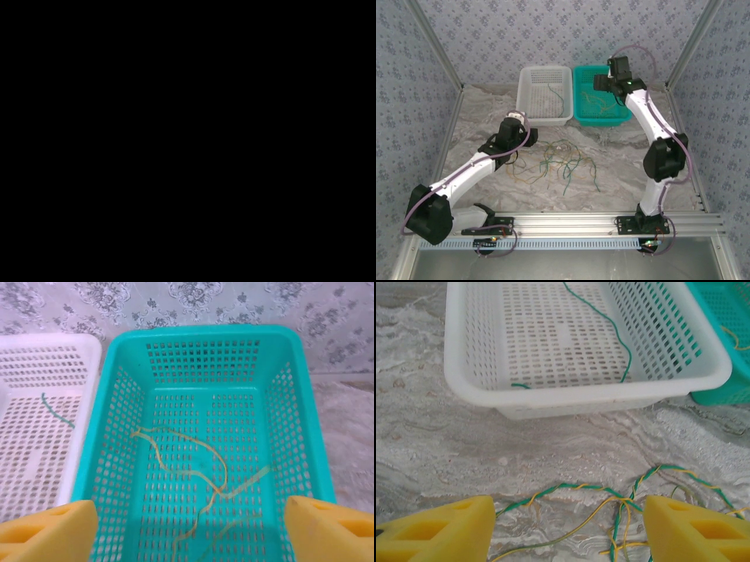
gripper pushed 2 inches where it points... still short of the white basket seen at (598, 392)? Yes.
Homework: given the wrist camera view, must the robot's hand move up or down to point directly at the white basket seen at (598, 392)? Up.
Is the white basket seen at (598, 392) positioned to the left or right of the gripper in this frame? Right.
